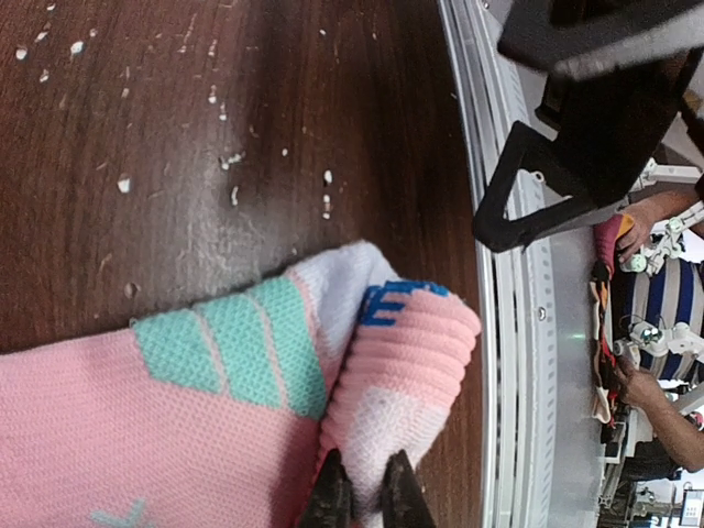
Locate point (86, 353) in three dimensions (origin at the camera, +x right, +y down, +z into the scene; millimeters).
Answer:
(-57, 16, 61)

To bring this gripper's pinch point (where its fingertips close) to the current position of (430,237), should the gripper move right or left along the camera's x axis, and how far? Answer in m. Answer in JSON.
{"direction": "right", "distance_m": 0.029}

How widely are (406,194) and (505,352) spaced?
0.386 feet

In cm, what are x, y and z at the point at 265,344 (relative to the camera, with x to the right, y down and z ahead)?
(-2.3, 1.7, 8.5)

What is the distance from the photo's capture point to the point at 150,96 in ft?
0.254

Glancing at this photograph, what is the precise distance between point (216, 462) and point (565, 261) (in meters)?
0.346

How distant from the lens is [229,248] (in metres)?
0.092

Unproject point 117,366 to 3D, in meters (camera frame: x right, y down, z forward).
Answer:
(-0.051, 0.019, 0.065)

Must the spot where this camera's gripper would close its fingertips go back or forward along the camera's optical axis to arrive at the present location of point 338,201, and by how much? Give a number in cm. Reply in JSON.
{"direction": "forward", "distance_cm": 2.9}

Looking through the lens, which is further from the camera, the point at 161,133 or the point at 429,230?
the point at 429,230

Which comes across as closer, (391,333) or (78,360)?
(78,360)

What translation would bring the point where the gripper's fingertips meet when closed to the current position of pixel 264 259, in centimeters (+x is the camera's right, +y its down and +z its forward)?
(-2.8, -5.7, 0.6)

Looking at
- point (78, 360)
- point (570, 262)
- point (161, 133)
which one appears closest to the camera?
point (78, 360)

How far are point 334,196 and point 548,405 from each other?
0.792 ft

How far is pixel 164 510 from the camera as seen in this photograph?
6.6 centimetres

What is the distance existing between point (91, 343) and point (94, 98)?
58mm

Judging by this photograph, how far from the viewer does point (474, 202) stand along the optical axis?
194 mm

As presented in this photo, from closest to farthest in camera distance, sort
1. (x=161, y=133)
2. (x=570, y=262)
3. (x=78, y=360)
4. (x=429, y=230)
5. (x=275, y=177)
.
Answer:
(x=78, y=360)
(x=161, y=133)
(x=275, y=177)
(x=429, y=230)
(x=570, y=262)

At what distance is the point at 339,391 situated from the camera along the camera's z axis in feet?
0.309

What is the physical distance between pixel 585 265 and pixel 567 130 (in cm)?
30.8

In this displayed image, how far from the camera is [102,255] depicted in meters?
0.068

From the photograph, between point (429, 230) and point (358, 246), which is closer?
point (358, 246)

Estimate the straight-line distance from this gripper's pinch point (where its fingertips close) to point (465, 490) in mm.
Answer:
107

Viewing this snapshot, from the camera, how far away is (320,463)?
9.1cm

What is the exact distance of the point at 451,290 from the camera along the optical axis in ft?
0.551

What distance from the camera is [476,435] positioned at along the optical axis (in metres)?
0.176

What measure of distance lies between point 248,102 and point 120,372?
8.1 centimetres
